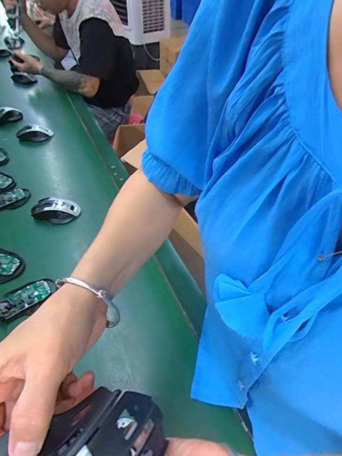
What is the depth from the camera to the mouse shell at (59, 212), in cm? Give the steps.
Edges: (32, 207), (79, 216)
Actual span parallel to the image plane ≈ 12.1 cm
Apparent span = √((79 − 32)² + (216 − 207)²) = 48 px
Focal length ≈ 280 px
Distance = focal length × actual span / apparent span = 280 × 12.1 / 48 = 70.6 cm
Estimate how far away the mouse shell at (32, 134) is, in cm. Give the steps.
Edges: (15, 134), (54, 134)
Actual span parallel to the image plane ≈ 13.6 cm
Apparent span = 54 − 15 = 39 px
Distance = focal length × actual span / apparent span = 280 × 13.6 / 39 = 97.6 cm
